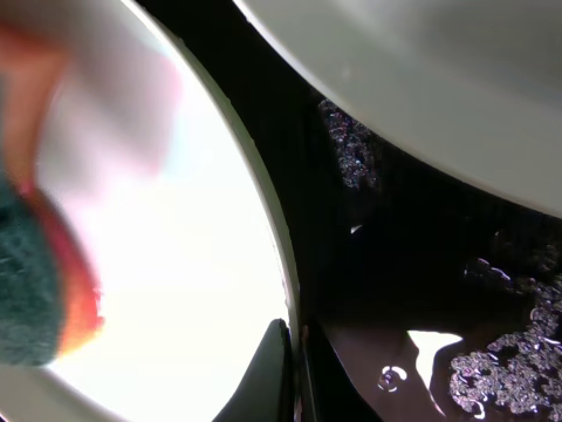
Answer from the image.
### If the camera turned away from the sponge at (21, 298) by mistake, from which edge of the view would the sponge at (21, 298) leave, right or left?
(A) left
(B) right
A

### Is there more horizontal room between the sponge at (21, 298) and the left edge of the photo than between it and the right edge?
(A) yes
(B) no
B

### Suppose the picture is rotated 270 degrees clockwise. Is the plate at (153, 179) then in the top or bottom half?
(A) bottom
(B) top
A

